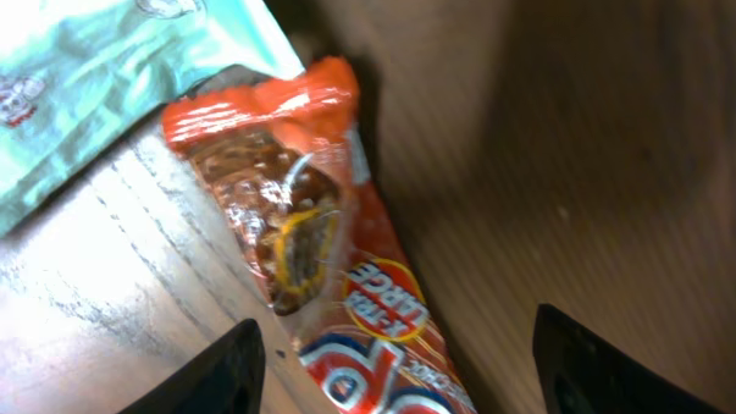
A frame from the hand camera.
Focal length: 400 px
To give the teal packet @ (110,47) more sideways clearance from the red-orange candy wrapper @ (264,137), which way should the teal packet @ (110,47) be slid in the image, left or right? Left.
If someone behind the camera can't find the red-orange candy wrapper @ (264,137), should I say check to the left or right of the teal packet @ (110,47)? Right.
